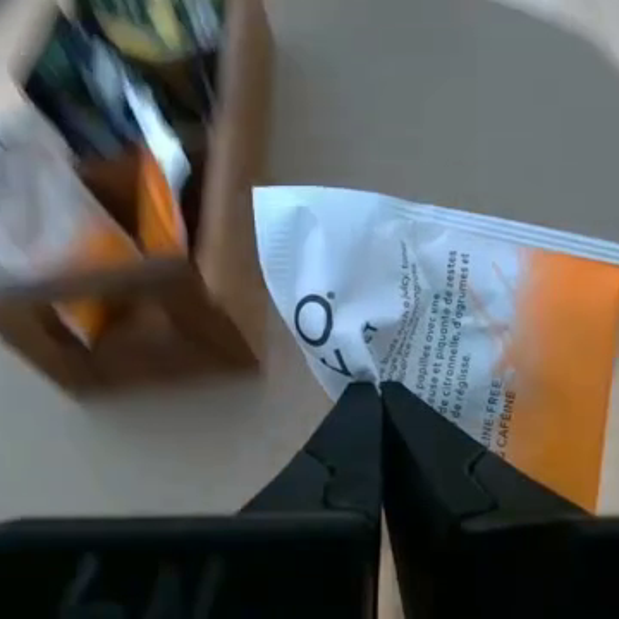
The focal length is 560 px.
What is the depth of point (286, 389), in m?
0.200
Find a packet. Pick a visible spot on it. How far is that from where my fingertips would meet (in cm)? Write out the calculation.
Where the fingertips would meet: at (379, 412), depth ≈ 11.0 cm
Packet: at (451, 301), depth ≈ 11.3 cm
Forward = object depth − fingertip depth = 11.3 − 11.0 = 0.3 cm
Right of the fingertips ≈ 1.5 cm
Down from the fingertips ≈ -2.2 cm
Distance = √(forward² + right² + down²) = √(0.3² + 1.5² + (-2.2)²) = 2.7 cm
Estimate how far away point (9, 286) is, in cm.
16.9
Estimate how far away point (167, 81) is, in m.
0.273
